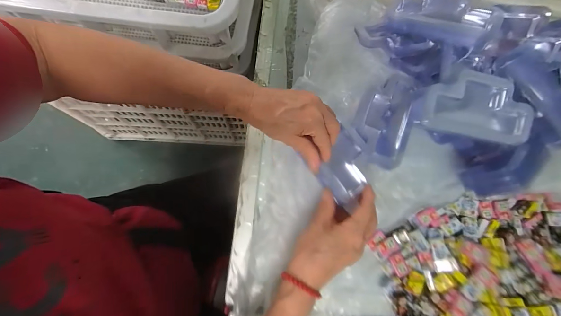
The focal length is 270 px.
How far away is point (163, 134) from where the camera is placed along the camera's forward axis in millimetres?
1060

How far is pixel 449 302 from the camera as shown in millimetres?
329

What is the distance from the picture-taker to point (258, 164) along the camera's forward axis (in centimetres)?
38.9

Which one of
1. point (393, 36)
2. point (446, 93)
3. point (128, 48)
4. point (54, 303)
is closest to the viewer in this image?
point (54, 303)

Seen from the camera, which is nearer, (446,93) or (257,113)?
(257,113)

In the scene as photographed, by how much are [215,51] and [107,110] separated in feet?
1.979

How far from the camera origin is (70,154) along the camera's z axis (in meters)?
1.027

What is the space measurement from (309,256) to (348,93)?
0.807ft

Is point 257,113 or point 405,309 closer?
point 257,113

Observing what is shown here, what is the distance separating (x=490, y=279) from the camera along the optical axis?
13.18 inches

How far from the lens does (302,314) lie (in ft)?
0.872

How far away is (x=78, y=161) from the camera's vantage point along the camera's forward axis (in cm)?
103.2

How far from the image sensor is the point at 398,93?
0.405 metres

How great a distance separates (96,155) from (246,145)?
946 millimetres

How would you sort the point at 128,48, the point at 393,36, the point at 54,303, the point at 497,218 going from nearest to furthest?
1. the point at 54,303
2. the point at 128,48
3. the point at 497,218
4. the point at 393,36

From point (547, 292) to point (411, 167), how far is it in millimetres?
216

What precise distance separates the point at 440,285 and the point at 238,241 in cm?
26.4

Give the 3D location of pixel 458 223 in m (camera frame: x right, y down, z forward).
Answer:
(0.239, 0.089, 0.359)

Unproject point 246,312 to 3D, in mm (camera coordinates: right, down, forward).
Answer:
(-42, 191, 331)

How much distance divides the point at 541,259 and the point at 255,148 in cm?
40.6

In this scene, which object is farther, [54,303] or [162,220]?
[162,220]

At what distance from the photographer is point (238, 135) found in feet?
3.251

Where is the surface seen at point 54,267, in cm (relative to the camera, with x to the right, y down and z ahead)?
(-16.7, 8.1, 19.8)
